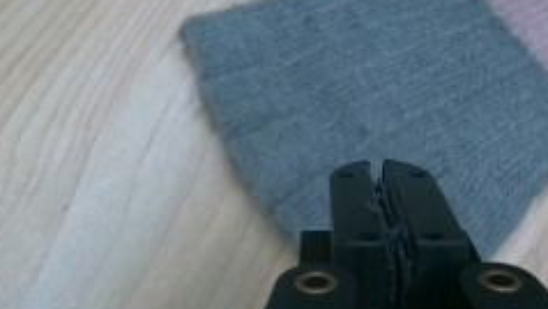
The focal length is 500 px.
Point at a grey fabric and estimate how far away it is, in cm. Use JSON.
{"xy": [369, 68], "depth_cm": 16.5}
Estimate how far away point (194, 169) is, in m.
0.154
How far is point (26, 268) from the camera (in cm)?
13.9
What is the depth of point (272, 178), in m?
0.150
